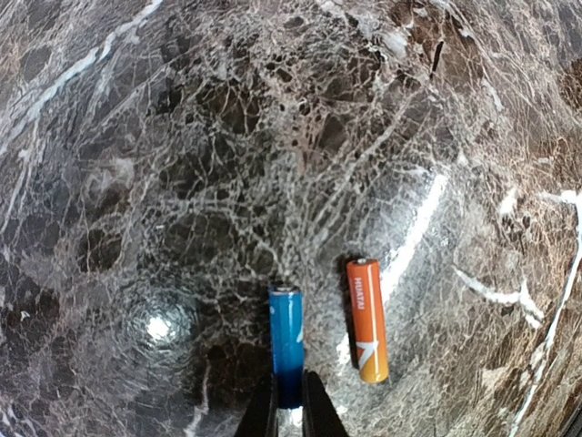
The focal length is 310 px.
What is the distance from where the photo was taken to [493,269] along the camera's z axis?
108 millimetres

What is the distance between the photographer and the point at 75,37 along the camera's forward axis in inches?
3.53

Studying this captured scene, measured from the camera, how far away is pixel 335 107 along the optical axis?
100mm

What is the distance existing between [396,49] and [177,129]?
0.09m

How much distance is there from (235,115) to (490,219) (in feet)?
0.34

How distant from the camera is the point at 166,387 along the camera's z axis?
96mm

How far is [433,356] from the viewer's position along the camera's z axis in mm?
106

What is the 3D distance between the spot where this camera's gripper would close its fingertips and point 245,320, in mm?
27

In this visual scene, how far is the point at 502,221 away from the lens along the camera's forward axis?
0.353 feet

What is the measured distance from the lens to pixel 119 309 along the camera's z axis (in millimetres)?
94

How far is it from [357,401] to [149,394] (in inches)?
3.09

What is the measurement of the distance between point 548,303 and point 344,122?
5.31 inches

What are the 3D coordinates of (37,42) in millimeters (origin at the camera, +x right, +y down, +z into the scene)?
(-103, -74, 87)

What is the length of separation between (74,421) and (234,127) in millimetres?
137

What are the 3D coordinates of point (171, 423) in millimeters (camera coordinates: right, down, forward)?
(-43, 78, 97)

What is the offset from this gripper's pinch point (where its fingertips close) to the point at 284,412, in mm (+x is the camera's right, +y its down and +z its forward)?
(-2, 17, 8)

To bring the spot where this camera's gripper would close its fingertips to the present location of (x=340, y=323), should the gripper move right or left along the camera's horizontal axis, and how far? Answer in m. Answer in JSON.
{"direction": "right", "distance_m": 0.017}

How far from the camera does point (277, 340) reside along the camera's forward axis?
0.296 feet

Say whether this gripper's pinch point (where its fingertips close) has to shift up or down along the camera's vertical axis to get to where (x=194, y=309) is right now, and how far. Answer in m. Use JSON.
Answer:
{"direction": "up", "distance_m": 0.024}

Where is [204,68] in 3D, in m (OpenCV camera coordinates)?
(-0.027, -0.051, 0.095)

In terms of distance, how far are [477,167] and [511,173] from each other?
0.02 m

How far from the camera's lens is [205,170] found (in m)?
0.10
